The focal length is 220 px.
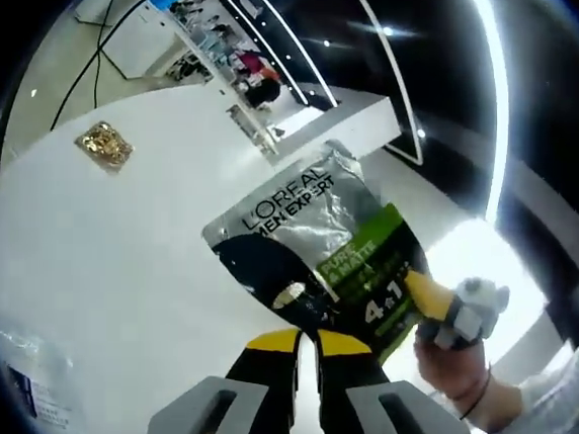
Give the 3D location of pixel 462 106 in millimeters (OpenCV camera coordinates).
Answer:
(1789, -1247, 1505)

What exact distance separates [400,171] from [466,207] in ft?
4.009

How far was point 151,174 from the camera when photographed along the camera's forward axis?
0.210 m

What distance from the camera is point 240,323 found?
0.195 meters

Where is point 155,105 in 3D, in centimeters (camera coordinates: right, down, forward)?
(-25.1, -20.8, 29.9)

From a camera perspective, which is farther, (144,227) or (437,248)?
(437,248)

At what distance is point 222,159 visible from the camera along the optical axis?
0.474 meters

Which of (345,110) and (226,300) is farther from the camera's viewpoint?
(345,110)

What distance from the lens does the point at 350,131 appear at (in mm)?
2665

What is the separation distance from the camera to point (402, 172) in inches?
117.99

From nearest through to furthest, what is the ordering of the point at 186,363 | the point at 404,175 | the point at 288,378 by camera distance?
the point at 288,378 → the point at 186,363 → the point at 404,175

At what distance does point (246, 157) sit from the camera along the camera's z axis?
717 mm

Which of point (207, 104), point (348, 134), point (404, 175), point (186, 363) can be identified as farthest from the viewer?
point (404, 175)

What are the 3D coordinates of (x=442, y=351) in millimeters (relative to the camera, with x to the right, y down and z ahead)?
(148, 130, 138)

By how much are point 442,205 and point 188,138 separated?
295.6cm

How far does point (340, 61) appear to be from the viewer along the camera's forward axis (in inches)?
122.07

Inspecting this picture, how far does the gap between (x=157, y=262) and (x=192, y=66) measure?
13.605 ft

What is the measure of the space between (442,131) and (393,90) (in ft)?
3.165

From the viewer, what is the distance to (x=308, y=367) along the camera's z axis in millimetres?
231

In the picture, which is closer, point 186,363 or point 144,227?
point 186,363

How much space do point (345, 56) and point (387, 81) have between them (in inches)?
40.57

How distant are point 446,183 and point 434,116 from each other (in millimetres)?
984

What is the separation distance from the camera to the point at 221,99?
194.0 cm
